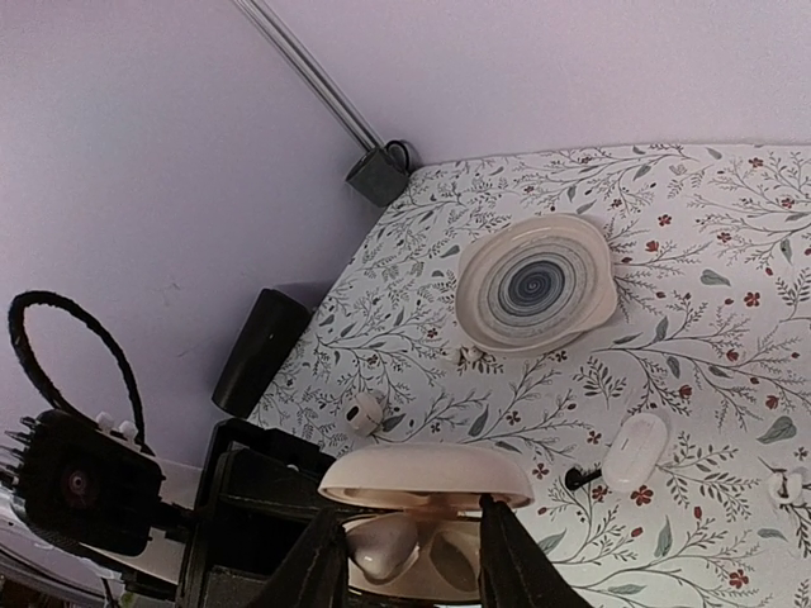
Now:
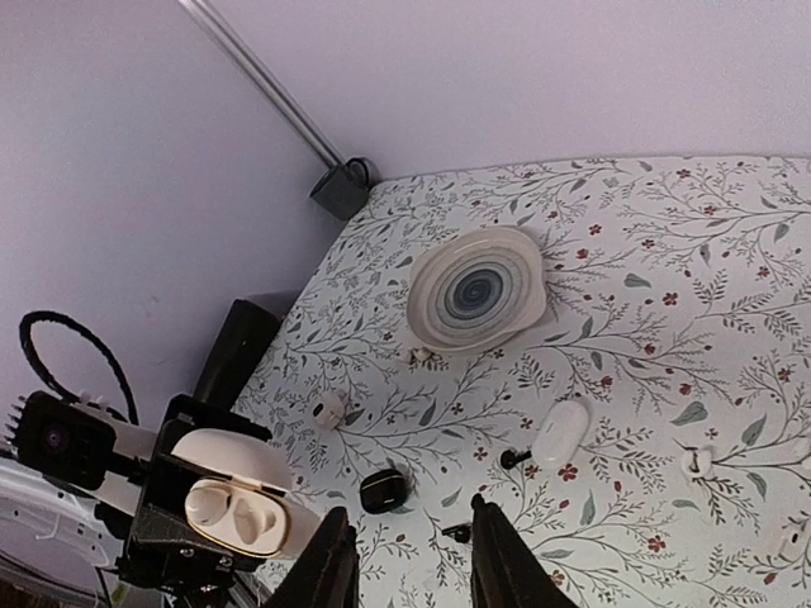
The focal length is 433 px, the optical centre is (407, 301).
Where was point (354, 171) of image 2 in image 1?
[393, 155]
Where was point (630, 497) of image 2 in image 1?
[711, 525]
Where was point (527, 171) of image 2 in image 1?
[585, 156]
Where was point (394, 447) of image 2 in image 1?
hidden
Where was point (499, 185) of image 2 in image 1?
[554, 170]
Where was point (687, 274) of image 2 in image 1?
[769, 272]
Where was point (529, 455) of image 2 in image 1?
[598, 474]
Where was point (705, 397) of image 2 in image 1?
[793, 411]
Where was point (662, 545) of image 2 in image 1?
[744, 580]
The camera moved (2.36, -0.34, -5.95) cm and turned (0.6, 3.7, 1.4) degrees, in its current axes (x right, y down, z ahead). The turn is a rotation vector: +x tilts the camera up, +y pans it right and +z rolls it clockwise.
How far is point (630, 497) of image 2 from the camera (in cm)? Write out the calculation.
Same point in image 1: (711, 525)
Lens distortion: too large to triangulate
Depth ~ 30.2 cm
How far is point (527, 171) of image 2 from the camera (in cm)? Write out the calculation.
Same point in image 1: (585, 156)
Lens distortion: too large to triangulate
Depth ~ 62.8 cm
